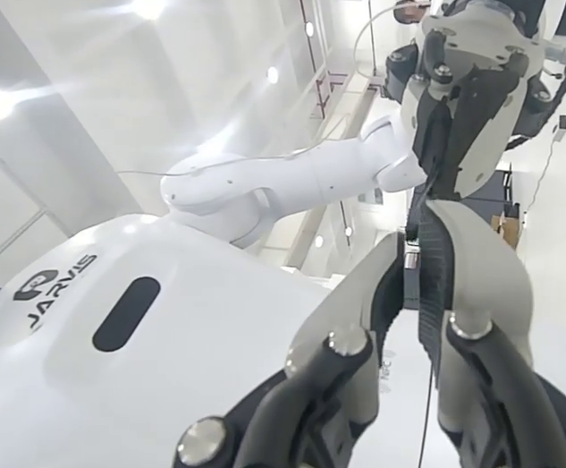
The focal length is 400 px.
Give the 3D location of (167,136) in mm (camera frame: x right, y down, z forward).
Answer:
(-1253, -1171, 5392)

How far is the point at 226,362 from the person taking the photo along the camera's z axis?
38.9 cm

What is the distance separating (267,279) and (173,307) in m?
0.09

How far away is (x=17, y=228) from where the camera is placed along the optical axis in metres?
4.67

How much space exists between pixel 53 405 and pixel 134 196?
5074mm

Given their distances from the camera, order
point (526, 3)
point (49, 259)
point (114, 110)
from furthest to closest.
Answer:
point (114, 110) > point (49, 259) > point (526, 3)

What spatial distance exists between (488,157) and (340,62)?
7400 millimetres

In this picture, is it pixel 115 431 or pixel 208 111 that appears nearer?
pixel 115 431

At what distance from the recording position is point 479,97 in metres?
0.15

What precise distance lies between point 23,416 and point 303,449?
1.159 ft

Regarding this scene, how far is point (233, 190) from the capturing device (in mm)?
598

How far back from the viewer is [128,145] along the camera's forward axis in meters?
5.10

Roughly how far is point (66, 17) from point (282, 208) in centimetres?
473.1

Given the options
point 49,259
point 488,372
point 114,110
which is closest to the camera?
point 488,372

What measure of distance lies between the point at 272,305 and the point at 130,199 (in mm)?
5093

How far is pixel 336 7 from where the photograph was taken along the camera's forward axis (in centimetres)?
647.2

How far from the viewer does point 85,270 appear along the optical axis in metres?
0.42

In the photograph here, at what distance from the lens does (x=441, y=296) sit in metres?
0.10

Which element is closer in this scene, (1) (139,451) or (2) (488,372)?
(2) (488,372)

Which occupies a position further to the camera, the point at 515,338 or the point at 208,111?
the point at 208,111

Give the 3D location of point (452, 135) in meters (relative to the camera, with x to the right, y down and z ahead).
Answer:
(0.072, -0.042, 0.157)

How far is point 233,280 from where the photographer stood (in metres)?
0.44

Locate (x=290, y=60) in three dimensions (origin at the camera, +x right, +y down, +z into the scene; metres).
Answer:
(0.189, -2.742, 6.497)
